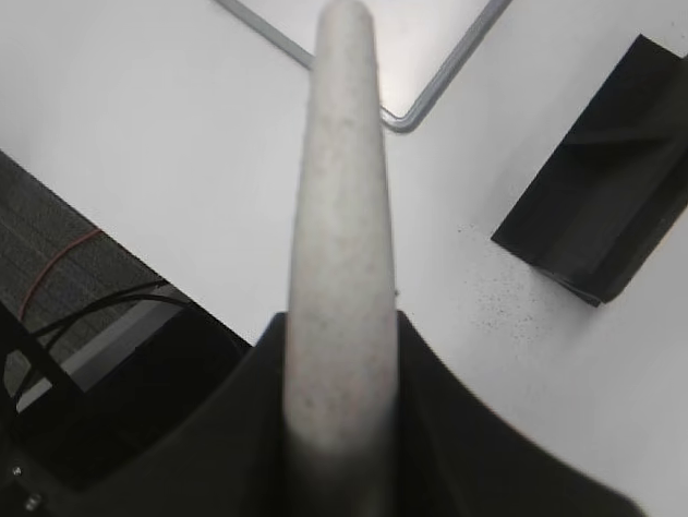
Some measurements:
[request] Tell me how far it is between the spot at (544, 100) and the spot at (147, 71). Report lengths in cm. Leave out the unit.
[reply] 28.7
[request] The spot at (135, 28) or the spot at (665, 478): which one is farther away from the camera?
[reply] spot at (135, 28)
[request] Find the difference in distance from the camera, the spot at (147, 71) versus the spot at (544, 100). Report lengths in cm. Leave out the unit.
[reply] 5.4
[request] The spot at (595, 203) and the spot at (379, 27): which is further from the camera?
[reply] spot at (379, 27)
